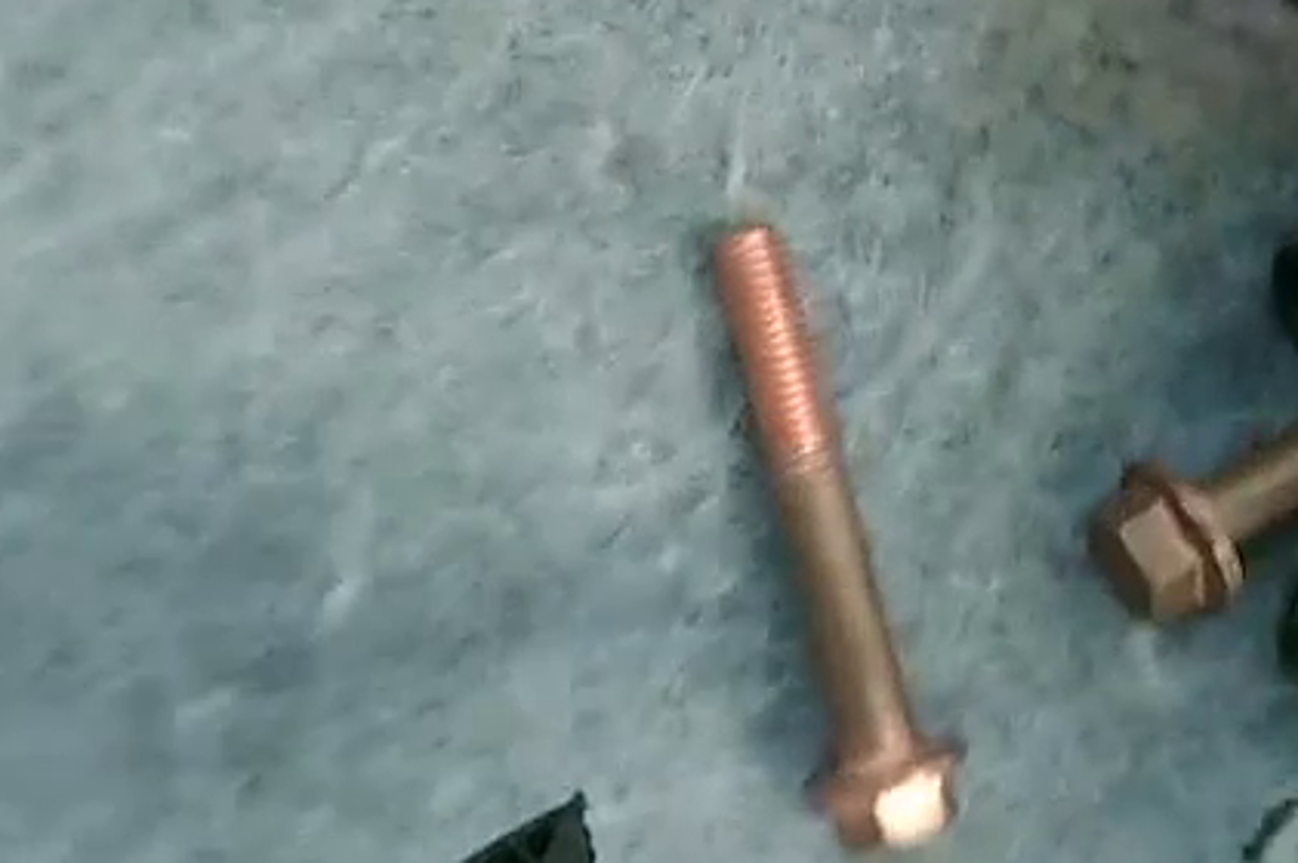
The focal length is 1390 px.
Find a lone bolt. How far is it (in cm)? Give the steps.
Position in the image: (815, 513)
Endpoints: (778, 234), (903, 844)
Size in the image = √((903 - 778)² + (844 - 234)²) = 623 px
True size ≈ 7.5 cm
Distance from the camera = focal length × true size / size in the image = 1390 × 7.5 / 623 = 16.7 cm
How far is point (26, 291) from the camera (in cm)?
17.5
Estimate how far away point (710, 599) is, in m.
0.18
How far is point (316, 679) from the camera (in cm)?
17.7
